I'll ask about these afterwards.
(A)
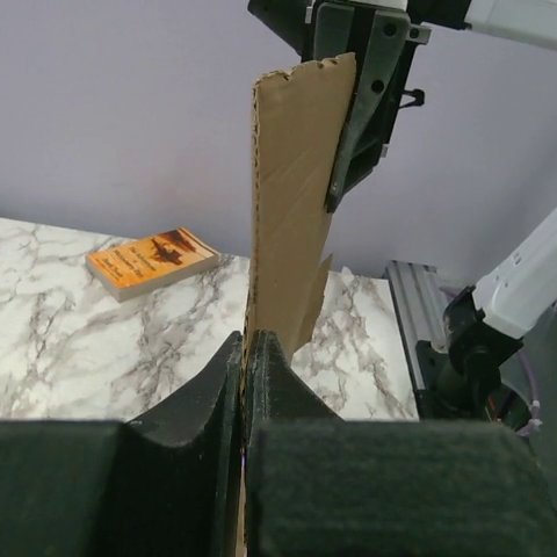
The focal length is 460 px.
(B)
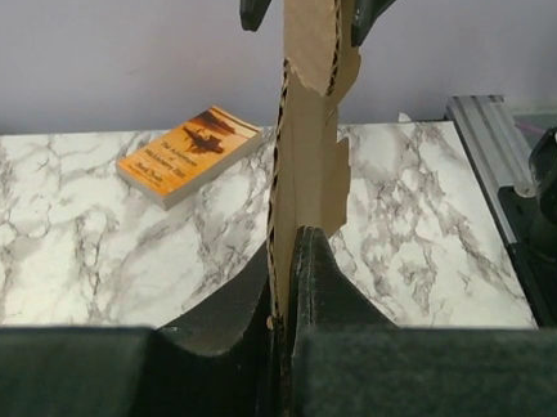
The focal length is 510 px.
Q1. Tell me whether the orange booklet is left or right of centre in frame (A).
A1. left

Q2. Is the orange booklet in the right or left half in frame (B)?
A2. left

